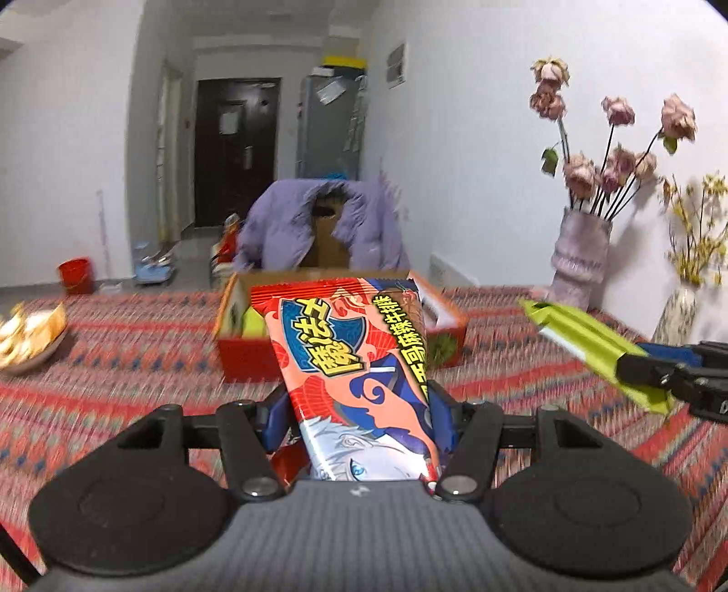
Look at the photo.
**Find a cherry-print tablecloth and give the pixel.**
No cherry-print tablecloth in this image

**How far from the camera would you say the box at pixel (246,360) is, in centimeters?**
About 39 centimetres

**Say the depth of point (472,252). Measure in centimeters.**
About 134 centimetres

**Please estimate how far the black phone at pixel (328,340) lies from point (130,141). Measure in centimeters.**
No black phone in this image

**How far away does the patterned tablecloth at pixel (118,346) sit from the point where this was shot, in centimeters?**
About 43 centimetres

